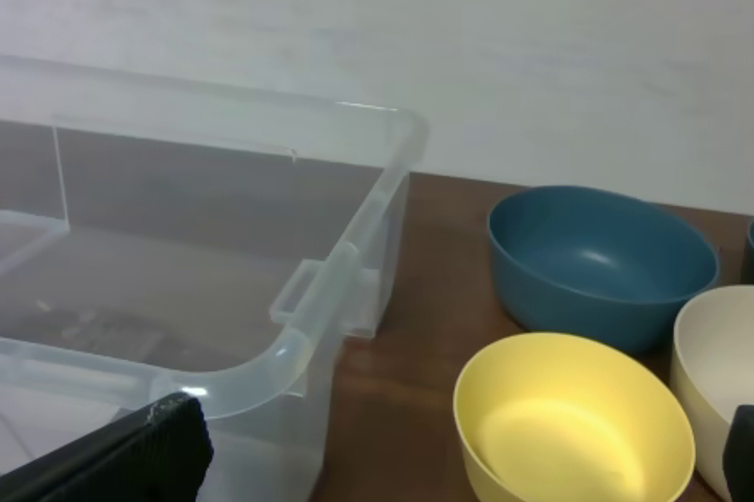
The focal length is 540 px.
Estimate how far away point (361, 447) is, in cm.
29.5
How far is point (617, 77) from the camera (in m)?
0.552
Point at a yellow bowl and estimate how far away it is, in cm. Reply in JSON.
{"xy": [572, 424], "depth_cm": 31.5}
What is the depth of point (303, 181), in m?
0.401
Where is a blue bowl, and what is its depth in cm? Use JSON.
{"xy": [602, 263], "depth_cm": 47.5}
